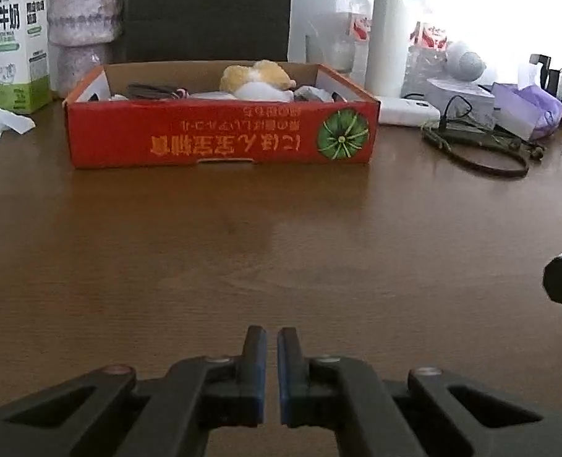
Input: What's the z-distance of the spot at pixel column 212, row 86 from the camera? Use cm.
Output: 64.0 centimeters.
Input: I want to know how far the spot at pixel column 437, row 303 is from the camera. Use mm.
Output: 299 millimeters.
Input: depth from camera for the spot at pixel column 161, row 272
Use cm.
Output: 30.8 centimeters.
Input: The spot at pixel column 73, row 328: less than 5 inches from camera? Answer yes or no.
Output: No.
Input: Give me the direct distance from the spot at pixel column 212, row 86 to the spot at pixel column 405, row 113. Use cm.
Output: 28.3 centimeters.
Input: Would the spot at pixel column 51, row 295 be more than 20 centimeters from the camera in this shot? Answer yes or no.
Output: Yes.
